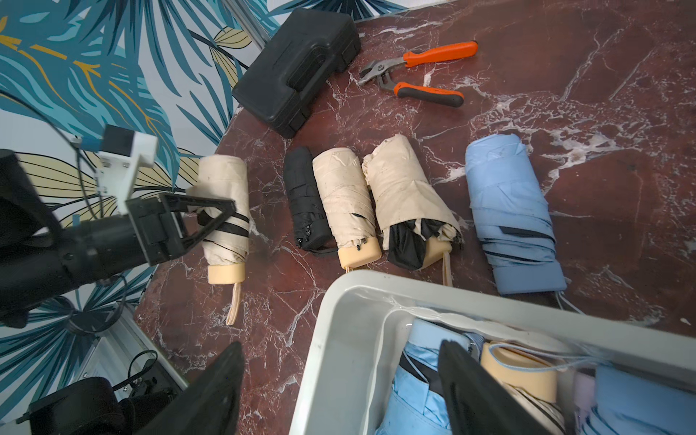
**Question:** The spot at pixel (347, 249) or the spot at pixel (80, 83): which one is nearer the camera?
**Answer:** The spot at pixel (347, 249), I think.

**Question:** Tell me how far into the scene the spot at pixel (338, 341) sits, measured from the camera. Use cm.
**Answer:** I'd say 18.1 cm.

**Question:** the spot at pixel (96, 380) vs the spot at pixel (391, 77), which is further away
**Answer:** The spot at pixel (391, 77), by depth.

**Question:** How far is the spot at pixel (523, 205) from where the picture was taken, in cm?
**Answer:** 23.8 cm or so.

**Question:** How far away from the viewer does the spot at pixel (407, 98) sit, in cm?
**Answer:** Somewhere near 39.5 cm.

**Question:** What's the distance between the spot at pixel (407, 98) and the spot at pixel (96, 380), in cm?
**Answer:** Somewhere around 56.7 cm.

